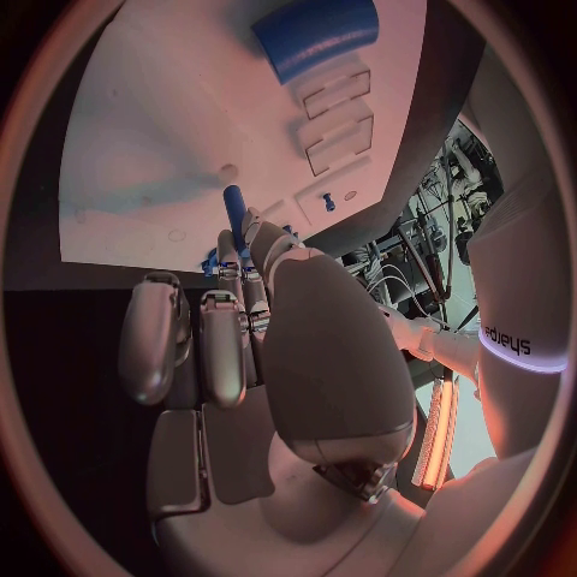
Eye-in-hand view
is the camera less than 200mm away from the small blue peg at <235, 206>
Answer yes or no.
yes

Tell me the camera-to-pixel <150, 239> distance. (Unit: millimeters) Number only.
161

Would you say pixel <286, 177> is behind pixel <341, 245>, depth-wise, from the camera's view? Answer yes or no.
no

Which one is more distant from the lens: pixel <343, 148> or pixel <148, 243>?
pixel <148, 243>

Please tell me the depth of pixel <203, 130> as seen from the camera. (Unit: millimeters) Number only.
88

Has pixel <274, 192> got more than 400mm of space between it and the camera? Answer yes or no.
no

